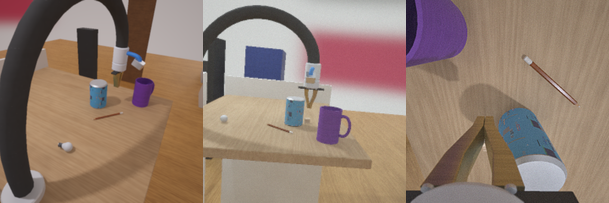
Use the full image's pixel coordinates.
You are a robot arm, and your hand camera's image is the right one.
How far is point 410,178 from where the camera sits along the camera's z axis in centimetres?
143.3

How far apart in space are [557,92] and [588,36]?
8.8cm

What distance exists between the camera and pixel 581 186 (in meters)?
0.330

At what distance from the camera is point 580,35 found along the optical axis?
0.589 ft

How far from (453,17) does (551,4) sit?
0.418 feet

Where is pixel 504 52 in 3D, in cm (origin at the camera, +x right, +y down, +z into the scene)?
(-0.5, -7.3, 17.8)

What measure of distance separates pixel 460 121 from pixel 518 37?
0.174m

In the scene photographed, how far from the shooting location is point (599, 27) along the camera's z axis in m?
0.178

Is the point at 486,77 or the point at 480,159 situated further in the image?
the point at 480,159

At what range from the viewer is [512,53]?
0.180 m

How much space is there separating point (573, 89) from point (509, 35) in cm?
13.8

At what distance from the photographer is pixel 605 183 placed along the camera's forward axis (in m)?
0.329

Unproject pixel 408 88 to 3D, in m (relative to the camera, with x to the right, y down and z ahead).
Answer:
(-0.168, -0.022, 0.185)

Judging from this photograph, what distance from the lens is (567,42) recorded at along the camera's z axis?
182 mm

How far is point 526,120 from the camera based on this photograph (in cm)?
17.7

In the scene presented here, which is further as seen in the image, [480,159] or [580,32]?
[480,159]
